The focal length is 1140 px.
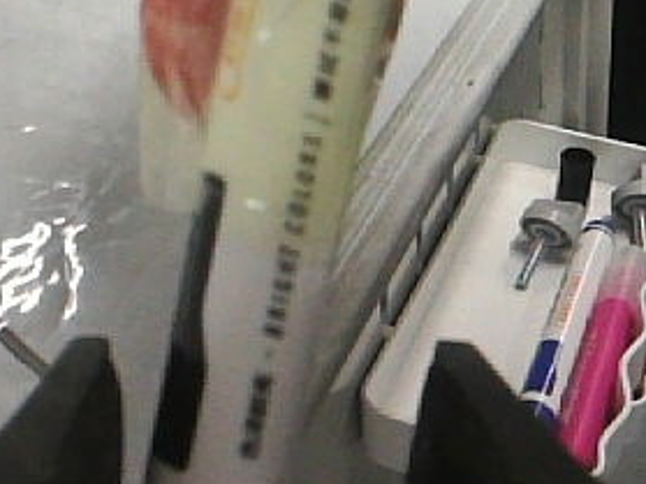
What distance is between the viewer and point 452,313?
497 mm

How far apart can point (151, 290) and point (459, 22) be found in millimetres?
155

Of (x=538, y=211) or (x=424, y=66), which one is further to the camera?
(x=538, y=211)

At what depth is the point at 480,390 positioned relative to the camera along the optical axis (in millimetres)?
103

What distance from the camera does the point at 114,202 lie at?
0.749 ft

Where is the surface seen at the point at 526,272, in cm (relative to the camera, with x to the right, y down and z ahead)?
(8.9, 1.2, 51.2)

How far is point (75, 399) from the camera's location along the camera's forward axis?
9.8 centimetres

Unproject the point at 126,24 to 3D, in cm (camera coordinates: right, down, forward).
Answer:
(-4.4, -4.8, 24.9)

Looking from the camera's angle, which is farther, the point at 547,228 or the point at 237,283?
the point at 547,228

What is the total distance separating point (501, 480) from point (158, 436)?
4.2cm

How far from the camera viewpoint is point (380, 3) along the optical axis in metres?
0.11

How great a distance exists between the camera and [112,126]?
0.773 ft

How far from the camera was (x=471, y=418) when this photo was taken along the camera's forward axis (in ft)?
0.32

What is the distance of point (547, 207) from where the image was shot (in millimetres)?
531

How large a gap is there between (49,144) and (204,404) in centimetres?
12.0

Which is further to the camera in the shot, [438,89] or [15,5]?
[438,89]

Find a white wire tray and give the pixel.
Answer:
(545, 283)

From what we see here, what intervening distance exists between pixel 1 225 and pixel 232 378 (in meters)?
0.11
